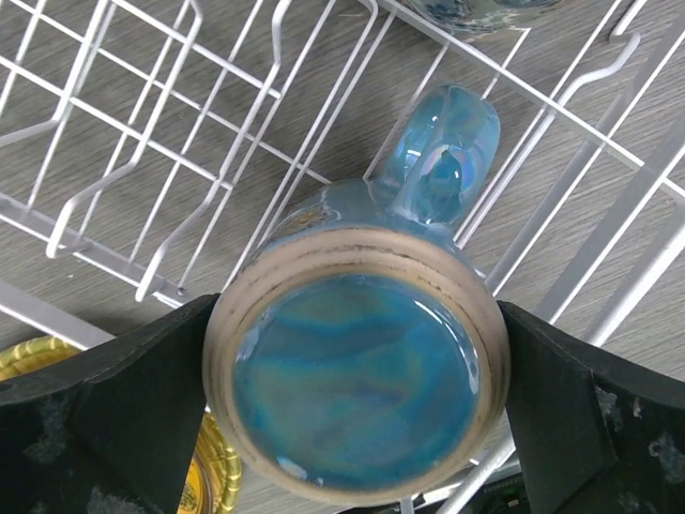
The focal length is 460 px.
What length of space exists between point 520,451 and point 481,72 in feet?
0.629

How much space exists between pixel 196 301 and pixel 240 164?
0.138m

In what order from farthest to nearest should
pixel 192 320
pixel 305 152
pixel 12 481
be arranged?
1. pixel 305 152
2. pixel 192 320
3. pixel 12 481

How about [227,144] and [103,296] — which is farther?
[103,296]

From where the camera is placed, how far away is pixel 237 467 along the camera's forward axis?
0.963 feet

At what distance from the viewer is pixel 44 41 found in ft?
0.786

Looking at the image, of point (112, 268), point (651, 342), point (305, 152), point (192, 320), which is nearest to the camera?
point (192, 320)

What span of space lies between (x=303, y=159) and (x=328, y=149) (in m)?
0.015

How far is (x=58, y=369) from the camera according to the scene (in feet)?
0.292

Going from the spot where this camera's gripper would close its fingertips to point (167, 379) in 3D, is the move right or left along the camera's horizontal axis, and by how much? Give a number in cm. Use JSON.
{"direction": "left", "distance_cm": 4.5}

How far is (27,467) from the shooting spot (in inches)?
2.61

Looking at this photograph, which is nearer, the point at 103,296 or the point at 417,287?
the point at 417,287

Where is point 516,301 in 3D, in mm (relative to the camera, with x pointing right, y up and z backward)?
(107, -27, -279)

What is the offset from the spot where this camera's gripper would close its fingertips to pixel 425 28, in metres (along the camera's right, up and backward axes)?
(0.031, 0.112, -0.041)

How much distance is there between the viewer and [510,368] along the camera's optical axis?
123mm

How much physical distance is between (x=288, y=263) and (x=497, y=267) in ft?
0.483

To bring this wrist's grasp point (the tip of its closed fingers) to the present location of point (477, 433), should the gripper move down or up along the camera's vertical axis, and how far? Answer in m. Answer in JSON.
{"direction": "down", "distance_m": 0.029}

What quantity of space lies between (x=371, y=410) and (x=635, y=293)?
0.082 metres

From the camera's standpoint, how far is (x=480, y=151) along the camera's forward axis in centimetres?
12.9

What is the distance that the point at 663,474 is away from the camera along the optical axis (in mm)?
63

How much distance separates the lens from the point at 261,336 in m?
0.114

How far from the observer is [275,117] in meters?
0.249

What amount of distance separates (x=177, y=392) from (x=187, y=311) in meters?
0.022

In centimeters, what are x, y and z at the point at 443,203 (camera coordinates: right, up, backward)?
(2.8, 1.5, -12.6)

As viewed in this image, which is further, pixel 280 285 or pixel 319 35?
pixel 319 35

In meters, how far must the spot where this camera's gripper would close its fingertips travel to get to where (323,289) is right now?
0.041

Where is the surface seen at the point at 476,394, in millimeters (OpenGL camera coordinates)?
(34, -35, -115)
